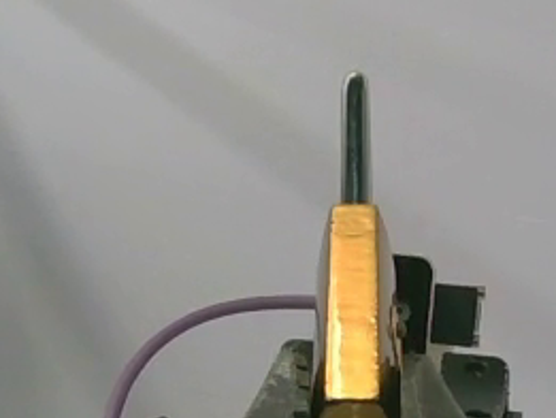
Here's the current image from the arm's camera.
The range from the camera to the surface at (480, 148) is 75 centimeters.
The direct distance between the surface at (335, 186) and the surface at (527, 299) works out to 21 centimeters.
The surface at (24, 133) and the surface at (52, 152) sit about 3 centimeters from each other.
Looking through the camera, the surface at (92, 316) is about 84 centimeters away.
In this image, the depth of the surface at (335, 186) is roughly 78 centimeters.
